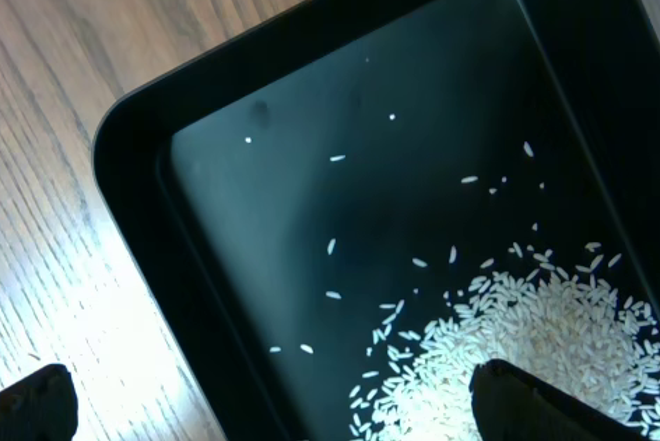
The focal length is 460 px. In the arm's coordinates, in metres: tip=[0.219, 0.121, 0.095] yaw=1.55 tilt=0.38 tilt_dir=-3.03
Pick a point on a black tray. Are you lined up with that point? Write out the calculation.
Black tray: at (523, 59)
Where the gripper would land: (280, 286)
Offset right in the image ≈ 0.096 m
Offset up in the image ≈ 0.095 m
Image right, in the arm's axes = (cos(yaw), sin(yaw)) = (cos(1.55), sin(1.55)) = (0.021, 1.000)
Image up, in the arm's axes = (-sin(yaw), cos(yaw)) = (-1.000, 0.021)
Move = offset right × image right + offset up × image up = 0.096 × (0.021, 1.000) + 0.095 × (-1.000, 0.021) = (-0.093, 0.098) m
New position = tip + move = (0.219, 0.121) + (-0.093, 0.098) = (0.126, 0.219) m
Distance to move = √((-0.093)² + 0.098²) = 0.135 m
Lined up (within 0.02 m)? 0.135 ≥ 0.02, so no
